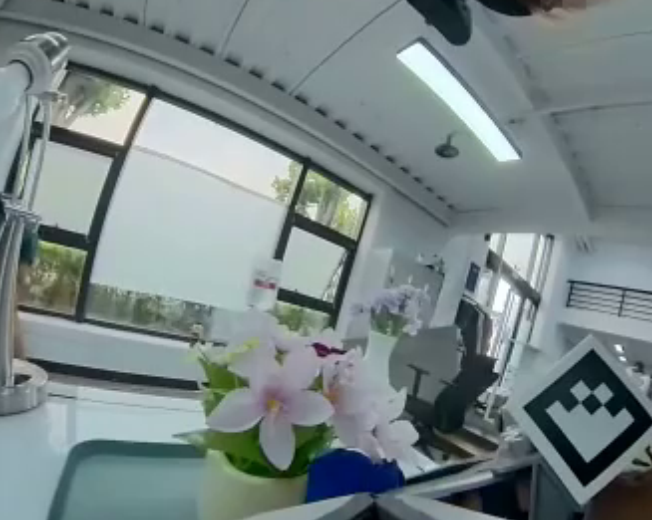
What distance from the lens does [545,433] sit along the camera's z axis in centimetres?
10.7

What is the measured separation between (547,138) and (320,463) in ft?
8.657

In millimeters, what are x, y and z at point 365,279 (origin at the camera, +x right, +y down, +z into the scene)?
(438, 212, 3338)

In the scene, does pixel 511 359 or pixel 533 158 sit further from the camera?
pixel 511 359

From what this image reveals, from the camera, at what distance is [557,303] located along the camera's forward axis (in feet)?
15.952

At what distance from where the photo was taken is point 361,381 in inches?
8.74

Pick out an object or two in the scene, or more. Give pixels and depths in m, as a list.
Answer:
- flower pot (242, 489): 0.180 m

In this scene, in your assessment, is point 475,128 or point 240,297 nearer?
point 475,128

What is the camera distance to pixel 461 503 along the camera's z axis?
0.119 m

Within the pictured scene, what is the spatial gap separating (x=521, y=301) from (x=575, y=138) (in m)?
3.606

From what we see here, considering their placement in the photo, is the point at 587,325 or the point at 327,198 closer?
the point at 327,198

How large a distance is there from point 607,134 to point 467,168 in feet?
4.847

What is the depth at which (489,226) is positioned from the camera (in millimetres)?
3627

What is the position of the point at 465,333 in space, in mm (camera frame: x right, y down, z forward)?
(1999, 991, 3917)

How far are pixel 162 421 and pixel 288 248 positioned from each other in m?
3.093

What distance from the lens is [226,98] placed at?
280.6 centimetres

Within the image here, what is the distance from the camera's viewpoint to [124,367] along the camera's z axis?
2298mm

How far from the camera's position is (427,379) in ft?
8.820
